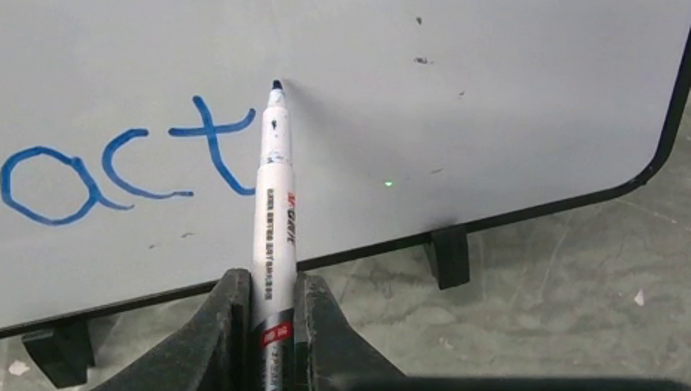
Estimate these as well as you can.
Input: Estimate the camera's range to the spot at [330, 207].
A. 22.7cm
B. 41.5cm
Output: A.
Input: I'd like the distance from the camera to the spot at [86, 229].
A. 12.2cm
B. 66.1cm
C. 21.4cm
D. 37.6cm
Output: C.
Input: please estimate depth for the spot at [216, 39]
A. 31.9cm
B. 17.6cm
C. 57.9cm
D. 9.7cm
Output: B.
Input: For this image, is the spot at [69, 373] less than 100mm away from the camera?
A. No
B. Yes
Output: A.
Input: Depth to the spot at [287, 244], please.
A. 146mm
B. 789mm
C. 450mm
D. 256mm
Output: A.
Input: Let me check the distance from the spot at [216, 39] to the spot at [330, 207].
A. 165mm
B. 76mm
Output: B.
